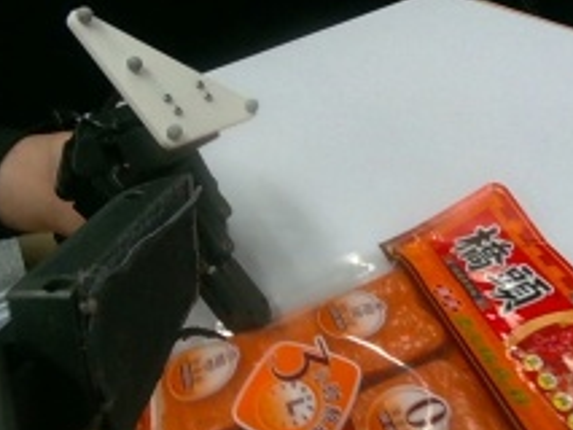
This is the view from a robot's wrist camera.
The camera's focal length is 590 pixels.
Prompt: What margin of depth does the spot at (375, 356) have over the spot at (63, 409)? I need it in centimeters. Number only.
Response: 21.5

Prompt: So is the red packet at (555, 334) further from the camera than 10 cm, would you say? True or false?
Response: true

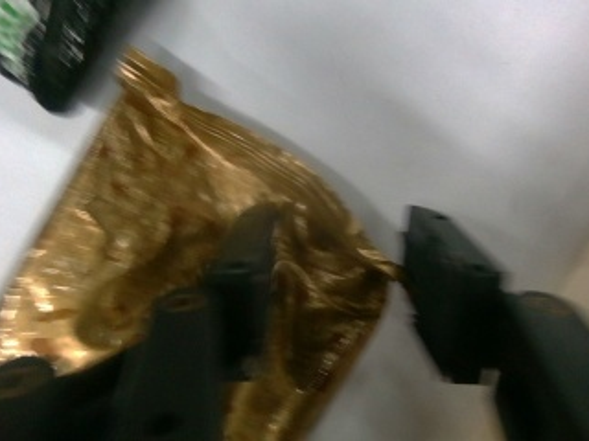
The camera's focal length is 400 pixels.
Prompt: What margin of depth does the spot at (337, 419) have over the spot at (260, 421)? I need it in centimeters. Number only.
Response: 2.5

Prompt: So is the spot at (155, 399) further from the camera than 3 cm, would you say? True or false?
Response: true

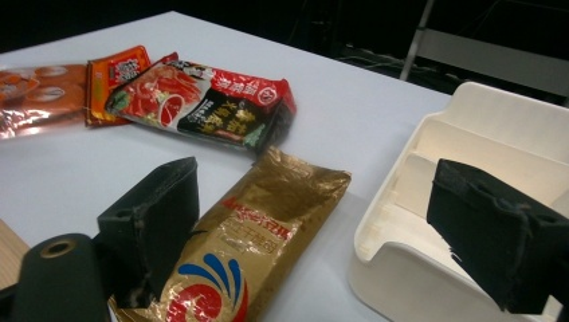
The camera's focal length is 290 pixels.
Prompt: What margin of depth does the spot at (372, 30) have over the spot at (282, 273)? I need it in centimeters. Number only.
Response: 192.5

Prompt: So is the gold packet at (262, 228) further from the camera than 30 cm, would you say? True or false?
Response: false

